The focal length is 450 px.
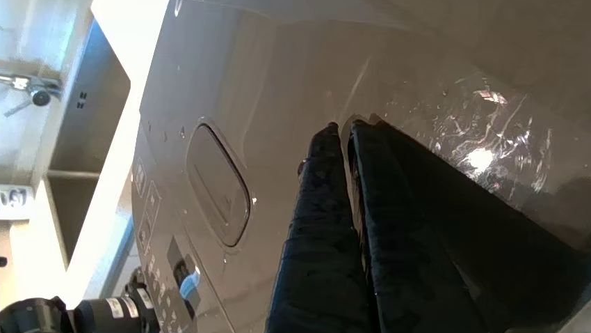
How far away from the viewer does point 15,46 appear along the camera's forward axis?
99.7 cm

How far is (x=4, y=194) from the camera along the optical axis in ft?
3.523

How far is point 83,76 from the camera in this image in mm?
1063

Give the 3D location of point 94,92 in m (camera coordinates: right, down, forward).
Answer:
(-0.477, -0.176, 1.089)

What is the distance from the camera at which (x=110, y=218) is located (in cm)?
75.0

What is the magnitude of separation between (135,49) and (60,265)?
451mm

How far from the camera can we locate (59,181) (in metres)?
1.106

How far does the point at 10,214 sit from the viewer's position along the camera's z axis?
3.516ft

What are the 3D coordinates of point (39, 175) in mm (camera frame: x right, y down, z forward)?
(-625, 21, 1129)

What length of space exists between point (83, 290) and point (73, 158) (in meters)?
0.452

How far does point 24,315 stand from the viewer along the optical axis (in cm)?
49.5

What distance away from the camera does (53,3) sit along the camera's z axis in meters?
0.989

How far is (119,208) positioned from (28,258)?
45.6cm

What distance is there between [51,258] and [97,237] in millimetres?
234

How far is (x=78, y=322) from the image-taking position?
0.541 metres

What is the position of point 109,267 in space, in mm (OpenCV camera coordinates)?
(-323, 176, 803)
